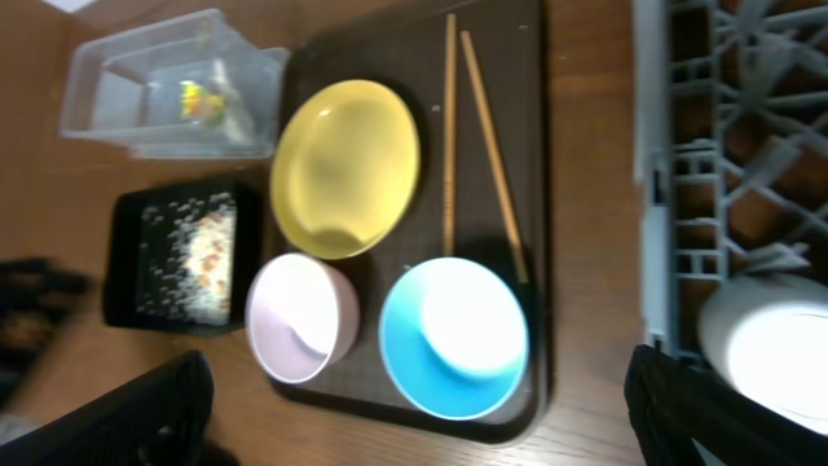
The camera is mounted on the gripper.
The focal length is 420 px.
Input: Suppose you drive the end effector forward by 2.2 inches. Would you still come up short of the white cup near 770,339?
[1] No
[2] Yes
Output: [2]
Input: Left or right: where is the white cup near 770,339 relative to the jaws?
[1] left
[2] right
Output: [2]
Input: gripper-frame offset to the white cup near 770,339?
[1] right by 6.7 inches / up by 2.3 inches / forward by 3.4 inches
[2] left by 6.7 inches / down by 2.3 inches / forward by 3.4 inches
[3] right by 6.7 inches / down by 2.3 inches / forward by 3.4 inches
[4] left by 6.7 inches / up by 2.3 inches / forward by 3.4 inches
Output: [3]
